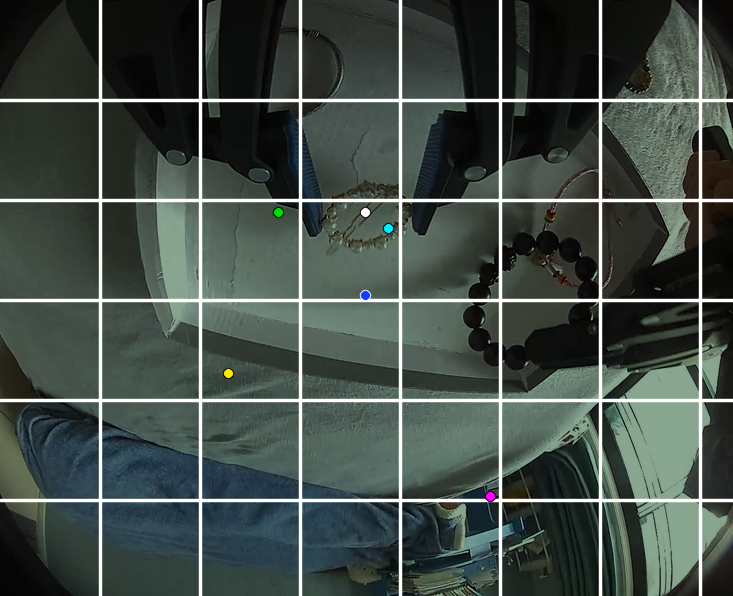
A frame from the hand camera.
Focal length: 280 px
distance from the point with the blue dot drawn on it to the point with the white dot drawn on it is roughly 2.2 in
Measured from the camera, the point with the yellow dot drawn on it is 9.2 in away.
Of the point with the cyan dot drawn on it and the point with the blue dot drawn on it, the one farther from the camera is the point with the blue dot drawn on it.
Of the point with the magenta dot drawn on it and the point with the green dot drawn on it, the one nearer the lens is the point with the green dot drawn on it.
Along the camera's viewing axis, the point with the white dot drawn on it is 5.3 in out.
